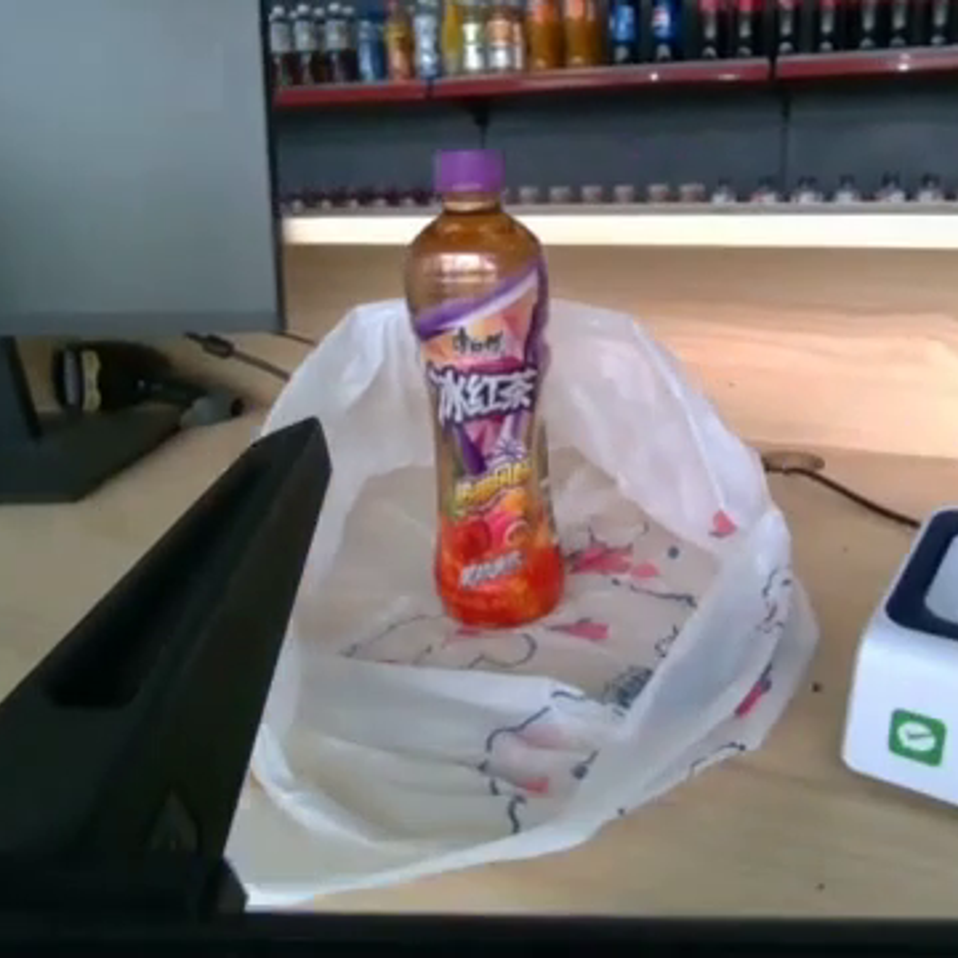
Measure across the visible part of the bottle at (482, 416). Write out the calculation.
Physical span ≈ 21.8 cm
Edges: (469, 154), (494, 627)
Span in the image = sqrt((494 - 469)^2 + (627 - 154)^2) = 474 px
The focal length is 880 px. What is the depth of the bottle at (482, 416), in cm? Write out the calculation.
Depth = focal length * physical span / span in the image = 880 * 21.8 / 474 = 40.5 cm
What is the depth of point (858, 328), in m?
0.620
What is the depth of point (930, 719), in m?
0.306
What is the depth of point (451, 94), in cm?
195.0
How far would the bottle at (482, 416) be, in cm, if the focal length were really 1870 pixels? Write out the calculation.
Depth = focal length * physical span / span in the image = 1870 * 21.8 / 474 = 86.0 cm
